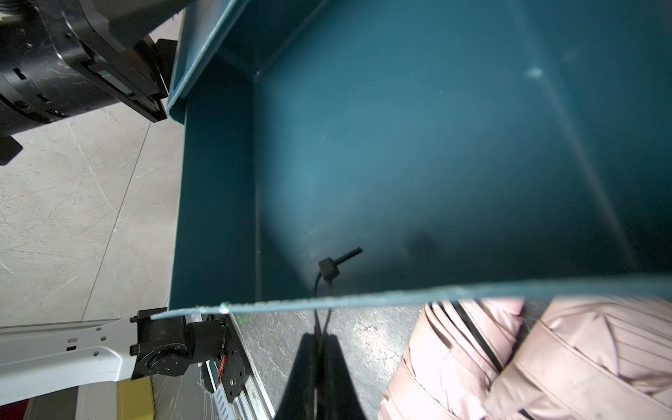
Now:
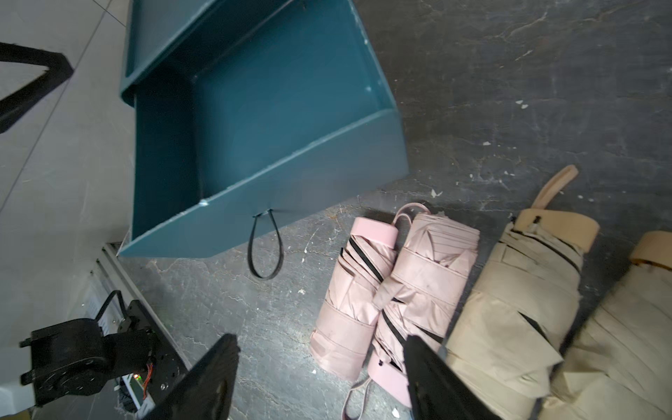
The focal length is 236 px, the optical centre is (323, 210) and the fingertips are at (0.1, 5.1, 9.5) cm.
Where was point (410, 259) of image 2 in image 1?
[561, 356]
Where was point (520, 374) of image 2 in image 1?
out of view
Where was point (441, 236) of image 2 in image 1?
[637, 333]
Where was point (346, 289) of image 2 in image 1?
[437, 363]
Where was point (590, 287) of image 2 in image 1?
out of view
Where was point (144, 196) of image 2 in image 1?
[188, 223]
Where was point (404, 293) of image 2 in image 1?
[543, 408]
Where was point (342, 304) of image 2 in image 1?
[430, 382]
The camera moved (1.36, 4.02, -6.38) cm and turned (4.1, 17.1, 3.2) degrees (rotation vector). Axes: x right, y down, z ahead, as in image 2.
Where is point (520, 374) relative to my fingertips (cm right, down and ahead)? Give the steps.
In image 1: out of view, so can't triangulate
Depth by eye ~ 17.6 cm
Right of the camera ~ 14.8 cm
Down from the camera ~ 11.5 cm
From the fingertips = (right, down, depth) - fingertips = (14.8, 11.5, 17.6) - (0.1, 5.1, 9.5) = (14.7, 6.4, 8.1) cm
Between the fingers? no
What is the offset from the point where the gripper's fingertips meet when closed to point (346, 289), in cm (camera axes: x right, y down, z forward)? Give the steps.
In image 1: (437, 363)
Lens distortion: small
With the camera's turn undone = (437, 363) rotated by (-4.1, -17.1, -3.2) degrees = (370, 367)
Disparity in y = 367 - 289 = 78 px
Pixels from centre = 367 - 210 = 157 px
Depth = (focal length * move down - pixels from centre * move ahead) / disparity = (236 * 4.02 - 157 * (-6.38)) / 78 = (948.72 - (-1001.66)) / 78 = 1950.38 / 78 = 25.0 cm
Right of the camera ~ 2.4 cm
Down from the camera ~ 7.9 cm
From the fingertips = (right, down, depth) - fingertips = (2.4, 7.9, 25.0) - (0.1, 5.1, 9.5) = (2.3, 2.8, 15.5) cm
Between the fingers? no
